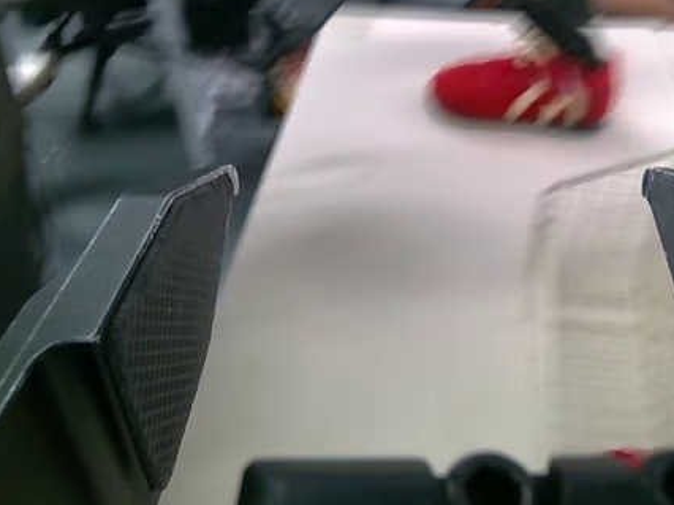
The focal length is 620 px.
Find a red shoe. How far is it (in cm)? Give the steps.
Position in the image: (543, 87)
Opposite edges: (434, 80), (616, 90)
Span in pixels = √((616 - 434)² + (90 - 80)²) = 182 px
Actual span ≈ 14.7 cm
Distance = focal length · actual span / span in pixels = 620 · 14.7 / 182 = 50.1 cm
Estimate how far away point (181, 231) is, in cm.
7.9
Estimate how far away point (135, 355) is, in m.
0.065
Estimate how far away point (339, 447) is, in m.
0.317
